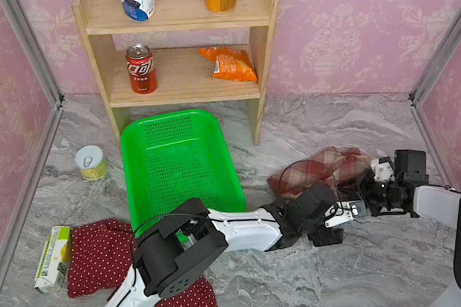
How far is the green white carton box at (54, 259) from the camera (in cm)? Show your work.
Real size ≈ 15.0 cm
Endpoints: (48, 293), (59, 225)
Apparent size = sqrt((59 - 48)^2 + (293 - 225)^2) = 69 px
Focal length ≈ 380 px
Distance from the camera = focal length * real size / apparent size = 380 * 15.0 / 69 = 82.6 cm
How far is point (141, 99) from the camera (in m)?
0.938
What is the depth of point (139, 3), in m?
0.729
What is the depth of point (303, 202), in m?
0.733
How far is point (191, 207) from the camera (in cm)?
57.2
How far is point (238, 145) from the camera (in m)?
1.106
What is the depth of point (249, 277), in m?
0.865
